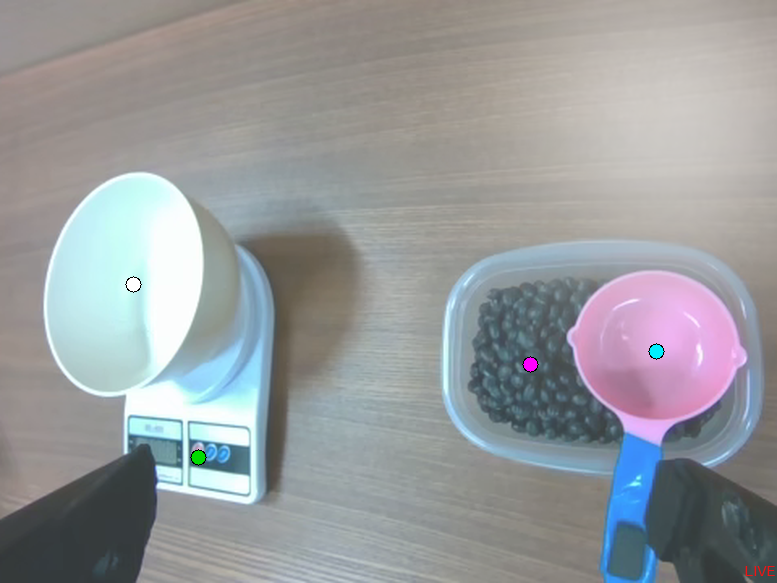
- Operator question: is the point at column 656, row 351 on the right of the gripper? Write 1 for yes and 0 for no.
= 1
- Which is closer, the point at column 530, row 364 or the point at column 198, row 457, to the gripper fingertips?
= point at column 530, row 364
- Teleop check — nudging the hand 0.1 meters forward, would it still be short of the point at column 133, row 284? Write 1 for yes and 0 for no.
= 1
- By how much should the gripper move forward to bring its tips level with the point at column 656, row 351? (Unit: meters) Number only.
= 0.169
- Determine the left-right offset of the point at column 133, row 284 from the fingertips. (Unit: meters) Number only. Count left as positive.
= 0.241
